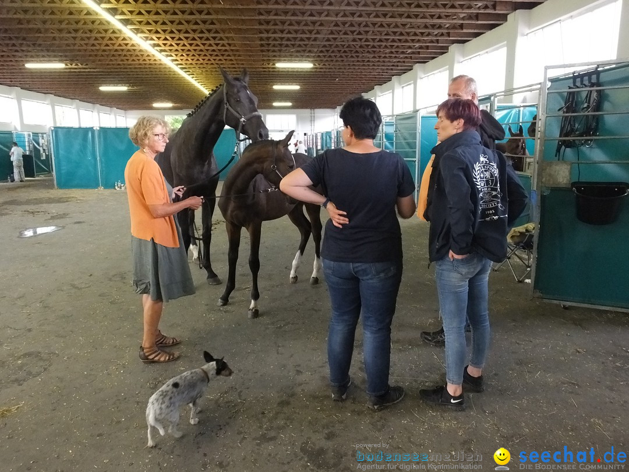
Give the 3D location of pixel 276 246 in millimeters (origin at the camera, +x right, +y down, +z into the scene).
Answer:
(-596, 168, 6324)

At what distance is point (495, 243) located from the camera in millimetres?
2021

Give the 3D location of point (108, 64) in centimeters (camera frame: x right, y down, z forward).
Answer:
(-753, -627, 1480)

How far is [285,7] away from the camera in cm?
870

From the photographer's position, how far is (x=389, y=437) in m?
2.12

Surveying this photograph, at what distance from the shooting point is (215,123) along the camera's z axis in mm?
4102

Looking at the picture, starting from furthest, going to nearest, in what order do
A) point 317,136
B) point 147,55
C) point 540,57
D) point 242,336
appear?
point 317,136 > point 147,55 > point 540,57 > point 242,336

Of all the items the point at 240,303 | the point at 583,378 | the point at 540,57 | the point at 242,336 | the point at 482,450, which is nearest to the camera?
the point at 482,450

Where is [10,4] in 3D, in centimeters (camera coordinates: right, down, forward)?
(-647, -492, 860)

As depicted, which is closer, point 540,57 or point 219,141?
point 540,57

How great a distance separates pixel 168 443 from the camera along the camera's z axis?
209 centimetres

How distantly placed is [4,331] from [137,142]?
7.13 ft

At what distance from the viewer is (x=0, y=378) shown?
2.73m

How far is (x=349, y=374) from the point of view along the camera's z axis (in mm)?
2695

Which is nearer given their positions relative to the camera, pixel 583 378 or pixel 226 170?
pixel 583 378

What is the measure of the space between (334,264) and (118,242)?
5.53 m

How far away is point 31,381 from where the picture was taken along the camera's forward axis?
2.70 metres

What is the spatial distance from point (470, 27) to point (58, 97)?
23.9 m

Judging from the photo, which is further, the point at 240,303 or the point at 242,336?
the point at 240,303

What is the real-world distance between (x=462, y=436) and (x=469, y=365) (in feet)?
1.77

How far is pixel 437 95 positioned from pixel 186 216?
41.7 feet

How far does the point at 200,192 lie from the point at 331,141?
14.5 meters

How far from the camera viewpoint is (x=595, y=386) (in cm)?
254
